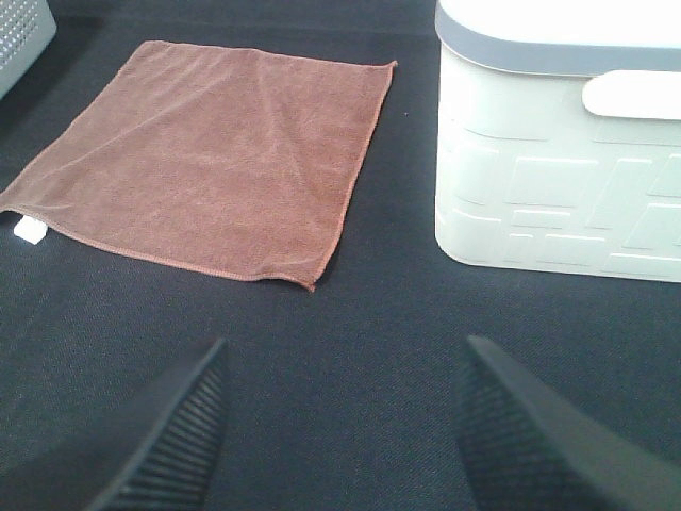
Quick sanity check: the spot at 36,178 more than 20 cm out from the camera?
Yes.
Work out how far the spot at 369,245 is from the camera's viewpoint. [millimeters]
Approximately 452 mm.
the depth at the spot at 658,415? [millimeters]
Approximately 352 mm.
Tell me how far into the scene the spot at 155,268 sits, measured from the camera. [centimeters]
Approximately 44.2 cm.
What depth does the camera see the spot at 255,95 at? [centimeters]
Approximately 59.2 cm.
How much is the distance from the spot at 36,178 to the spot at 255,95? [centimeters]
Approximately 23.4 cm.
